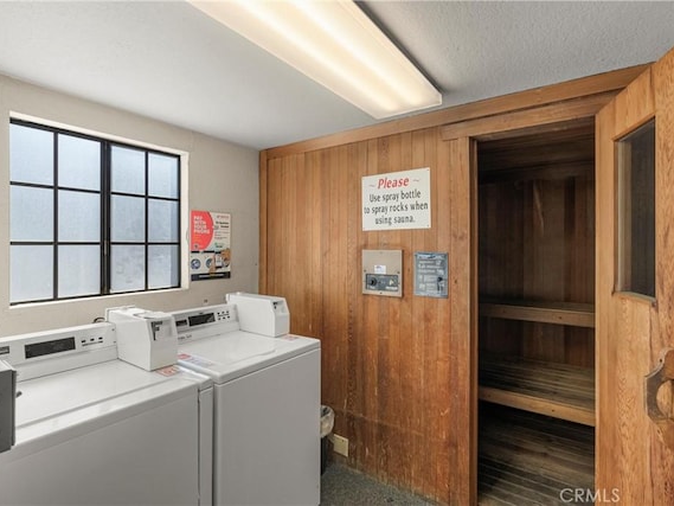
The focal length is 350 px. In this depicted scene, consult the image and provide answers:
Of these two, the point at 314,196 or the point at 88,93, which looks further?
the point at 314,196

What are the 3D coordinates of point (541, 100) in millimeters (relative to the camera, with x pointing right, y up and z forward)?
(1031, 768, 1710)

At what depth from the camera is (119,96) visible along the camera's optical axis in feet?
6.20

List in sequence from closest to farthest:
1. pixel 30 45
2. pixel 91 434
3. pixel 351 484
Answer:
pixel 91 434 < pixel 30 45 < pixel 351 484

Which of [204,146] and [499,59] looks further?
[204,146]

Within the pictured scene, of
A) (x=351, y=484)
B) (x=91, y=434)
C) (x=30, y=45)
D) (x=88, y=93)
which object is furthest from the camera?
(x=351, y=484)

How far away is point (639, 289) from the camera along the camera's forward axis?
1219mm

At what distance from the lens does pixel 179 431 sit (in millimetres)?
1318

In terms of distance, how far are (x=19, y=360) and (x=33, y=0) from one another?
4.07 ft

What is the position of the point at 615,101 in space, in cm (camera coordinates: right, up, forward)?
(113, 62, 137)

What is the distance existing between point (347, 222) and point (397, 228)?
0.38 m

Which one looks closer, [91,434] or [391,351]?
[91,434]

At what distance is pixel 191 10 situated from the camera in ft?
3.98

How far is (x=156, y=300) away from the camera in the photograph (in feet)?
7.52

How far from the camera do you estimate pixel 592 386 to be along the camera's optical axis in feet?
7.36

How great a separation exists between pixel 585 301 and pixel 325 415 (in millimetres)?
2241

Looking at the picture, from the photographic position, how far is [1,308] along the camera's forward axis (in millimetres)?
1715

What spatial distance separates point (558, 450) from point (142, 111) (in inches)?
142

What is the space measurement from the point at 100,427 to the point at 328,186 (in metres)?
1.85

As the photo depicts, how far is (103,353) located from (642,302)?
2123 mm

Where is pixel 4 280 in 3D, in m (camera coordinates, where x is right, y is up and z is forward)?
(-1.56, -0.13, 1.72)

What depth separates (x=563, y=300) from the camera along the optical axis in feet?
9.25

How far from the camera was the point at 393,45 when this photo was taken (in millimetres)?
1275
